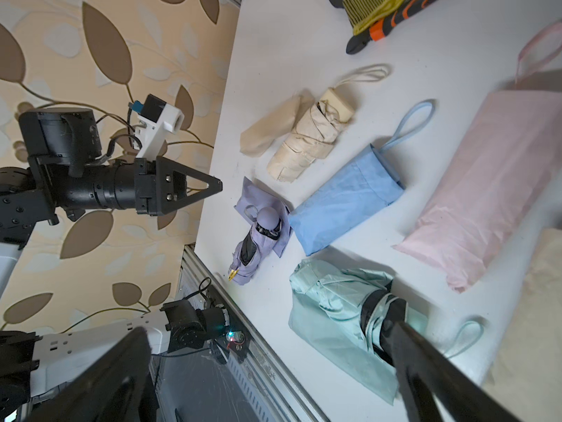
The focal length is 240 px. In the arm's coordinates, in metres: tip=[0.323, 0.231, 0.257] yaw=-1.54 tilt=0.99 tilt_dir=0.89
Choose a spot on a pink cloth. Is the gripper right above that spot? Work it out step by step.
Pink cloth: at (530, 128)
Where the gripper would land: (440, 275)
Offset right in the image ≈ 0.077 m
Offset up in the image ≈ 0.122 m
Image right, in the arm's axes = (cos(yaw), sin(yaw)) = (cos(-1.54), sin(-1.54)) = (0.031, -1.000)
Image up, in the arm's axes = (-sin(yaw), cos(yaw)) = (1.000, 0.031)
Move = offset right * image right + offset up * image up = 0.077 * (0.031, -1.000) + 0.122 * (1.000, 0.031) = (0.124, -0.073) m
New position = tip + move = (0.323, 0.231) + (0.124, -0.073) = (0.447, 0.158) m
Length of the move = sqrt(0.124^2 + (-0.073)^2) = 0.144 m
Lined up (within 0.02 m)? 0.144 >= 0.02, so no
